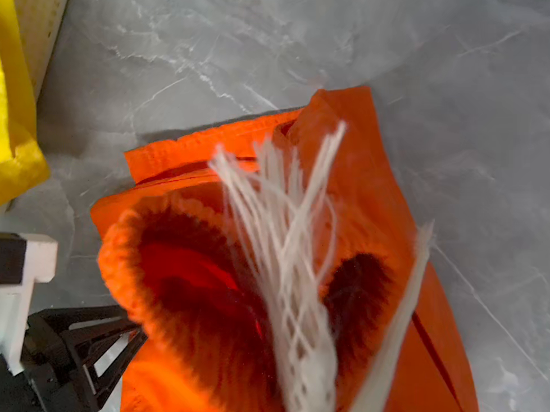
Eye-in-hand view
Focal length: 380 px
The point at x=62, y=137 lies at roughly 428 mm from the camera.
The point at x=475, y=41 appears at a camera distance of 316 mm.
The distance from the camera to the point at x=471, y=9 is 320 mm.
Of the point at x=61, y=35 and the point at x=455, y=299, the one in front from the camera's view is the point at x=455, y=299.
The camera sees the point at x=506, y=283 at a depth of 289 mm.
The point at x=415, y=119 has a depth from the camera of 323 mm.
